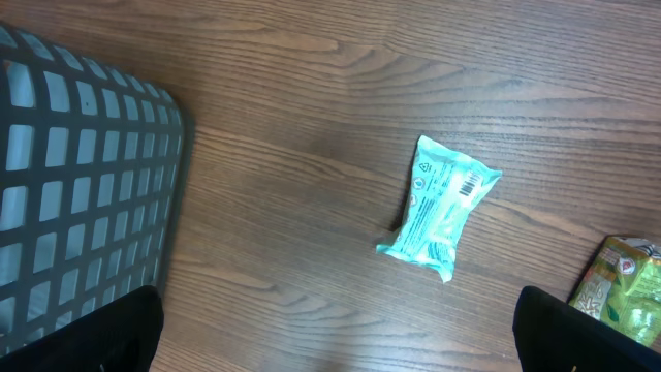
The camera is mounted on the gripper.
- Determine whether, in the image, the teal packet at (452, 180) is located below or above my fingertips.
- In the image, the teal packet at (452, 180) is above the fingertips.
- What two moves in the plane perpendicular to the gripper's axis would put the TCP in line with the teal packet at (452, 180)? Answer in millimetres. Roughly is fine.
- It's 118 mm right and 65 mm down.
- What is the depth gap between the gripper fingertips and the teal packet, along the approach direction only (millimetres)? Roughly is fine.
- 226 mm.
